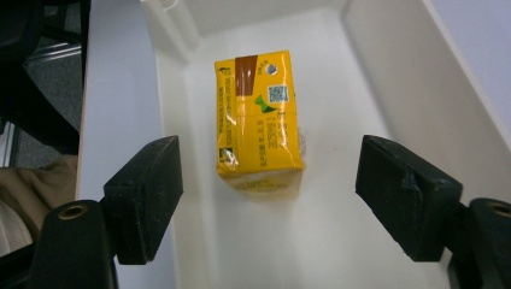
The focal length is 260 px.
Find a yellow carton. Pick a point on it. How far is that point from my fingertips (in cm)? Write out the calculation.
Where the fingertips would meet: at (275, 159), depth ~ 11.2 cm
Yellow carton: at (259, 165), depth ~ 11.8 cm
Ahead = object depth - fingertip depth = 11.8 - 11.2 = 0.6 cm
Right of the fingertips ~ -0.7 cm
Down from the fingertips ~ 0.3 cm
Distance = sqrt(ahead**2 + right**2 + down**2) = sqrt(0.6**2 + (-0.7)**2 + 0.3**2) = 1.0 cm
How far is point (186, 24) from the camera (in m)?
0.251
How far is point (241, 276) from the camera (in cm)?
19.8
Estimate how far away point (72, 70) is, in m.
1.127
